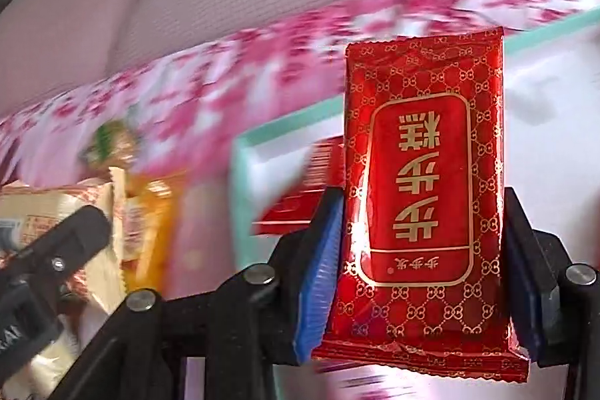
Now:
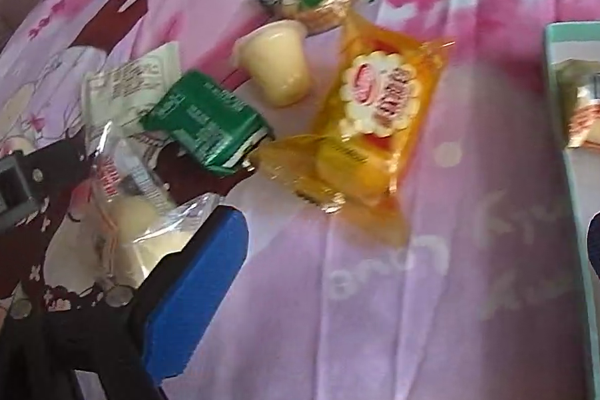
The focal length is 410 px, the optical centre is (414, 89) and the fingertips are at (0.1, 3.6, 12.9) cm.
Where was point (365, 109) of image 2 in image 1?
[117, 244]
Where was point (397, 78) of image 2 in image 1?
[135, 215]
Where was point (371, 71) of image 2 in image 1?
[124, 213]
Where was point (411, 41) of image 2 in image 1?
[155, 177]
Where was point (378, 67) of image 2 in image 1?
[122, 211]
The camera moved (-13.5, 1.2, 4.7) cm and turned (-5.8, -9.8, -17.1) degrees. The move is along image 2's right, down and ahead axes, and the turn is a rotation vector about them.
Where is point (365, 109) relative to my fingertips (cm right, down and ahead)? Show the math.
Same point in image 1: (117, 244)
Lens distortion: too large to triangulate
Depth by eye ≈ 16.7 cm
Right of the camera = (x - centre x) · depth / focal length = (365 - 414) · 16.7 / 410 = -2.0 cm
Down from the camera = (y - centre y) · depth / focal length = (109 - 89) · 16.7 / 410 = 0.8 cm
Offset = (right, down, depth) - fingertips = (-2.0, 0.8, 16.7) - (0.1, 3.6, 12.9) = (-2.1, -2.8, 3.8) cm
Between the fingers? no
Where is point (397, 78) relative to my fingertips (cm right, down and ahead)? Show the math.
Same point in image 1: (135, 215)
Lens distortion: too large to triangulate
Depth by eye ≈ 18.0 cm
Right of the camera = (x - centre x) · depth / focal length = (397 - 414) · 18.0 / 410 = -0.7 cm
Down from the camera = (y - centre y) · depth / focal length = (78 - 89) · 18.0 / 410 = -0.5 cm
Offset = (right, down, depth) - fingertips = (-0.7, -0.5, 18.0) - (0.1, 3.6, 12.9) = (-0.8, -4.1, 5.1) cm
Between the fingers? no
